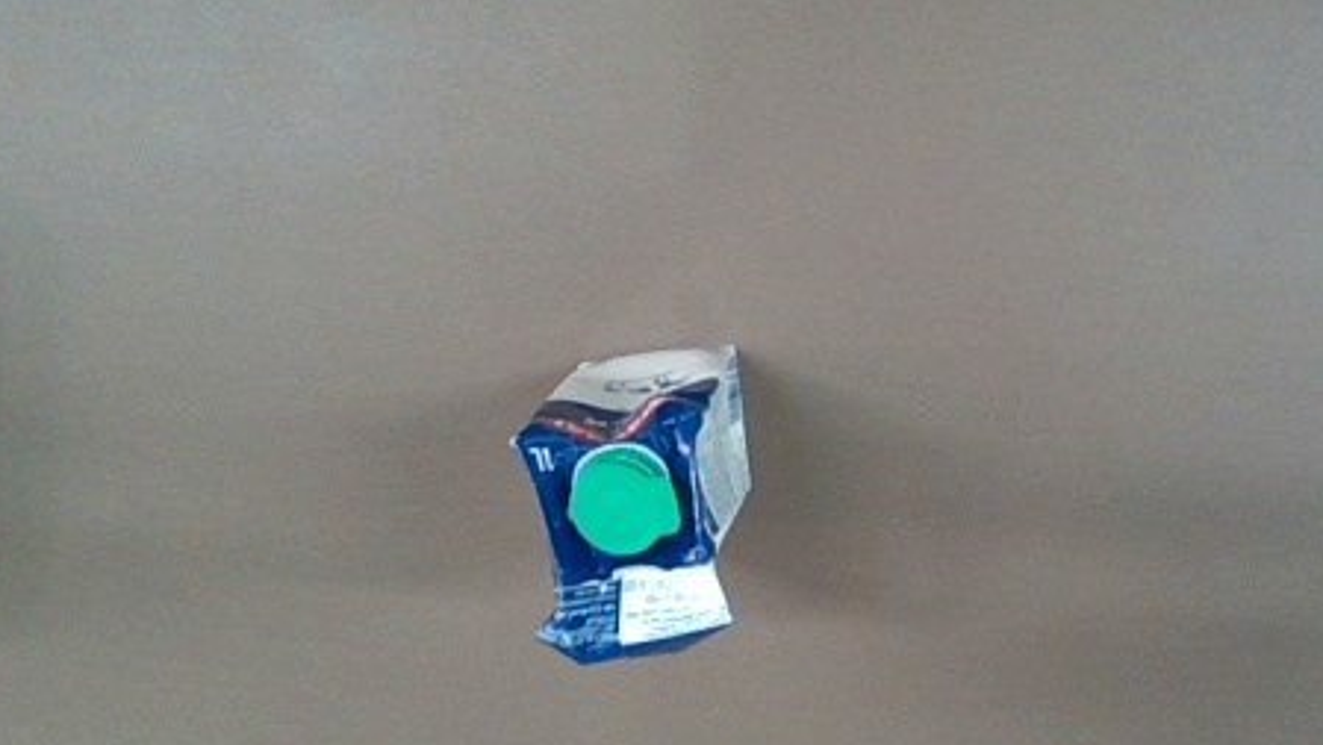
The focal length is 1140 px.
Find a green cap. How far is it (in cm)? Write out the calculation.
Position in the image: (626, 505)
Edges: (600, 448), (641, 552)
Size in pixels = sqrt((641 - 600)^2 + (552 - 448)^2) = 112 px
True size ≈ 3.4 cm
Distance from the camera = focal length * true size / size in pixels = 1140 * 3.4 / 112 = 34.6 cm
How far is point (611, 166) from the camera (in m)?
0.532
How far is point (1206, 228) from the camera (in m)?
0.535
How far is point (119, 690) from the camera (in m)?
0.568
